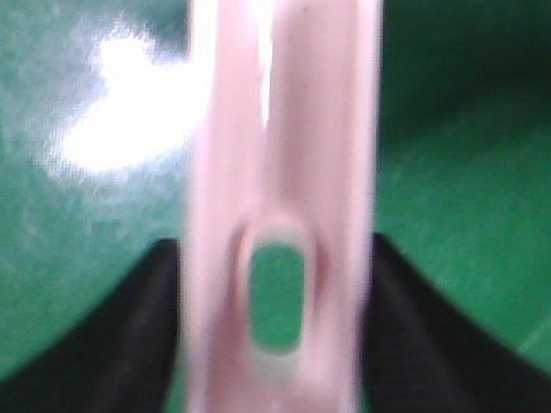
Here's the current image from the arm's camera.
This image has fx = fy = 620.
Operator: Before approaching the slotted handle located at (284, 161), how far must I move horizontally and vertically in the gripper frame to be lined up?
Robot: 0.3 centimeters to the right, 2.0 centimeters up.
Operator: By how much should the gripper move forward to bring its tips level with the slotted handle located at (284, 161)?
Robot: 0.9 centimeters.
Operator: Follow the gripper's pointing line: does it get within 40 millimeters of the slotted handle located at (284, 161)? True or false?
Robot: True.
